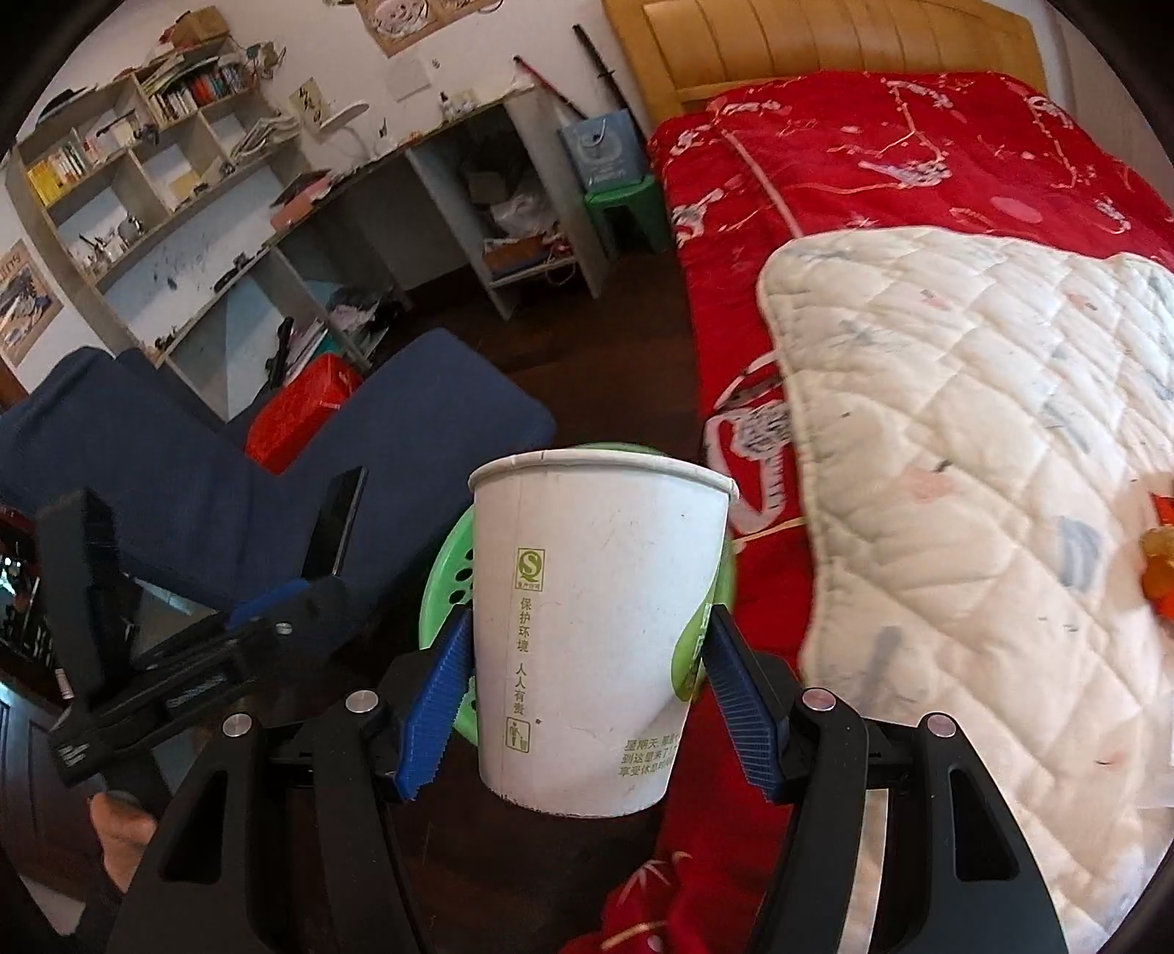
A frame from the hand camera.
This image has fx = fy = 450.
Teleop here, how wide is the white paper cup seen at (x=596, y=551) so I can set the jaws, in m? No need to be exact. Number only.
0.05
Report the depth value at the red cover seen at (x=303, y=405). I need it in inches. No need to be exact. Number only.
29
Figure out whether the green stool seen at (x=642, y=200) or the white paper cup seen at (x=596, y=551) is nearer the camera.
white paper cup
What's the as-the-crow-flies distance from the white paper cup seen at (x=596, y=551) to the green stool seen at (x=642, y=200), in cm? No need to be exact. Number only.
160
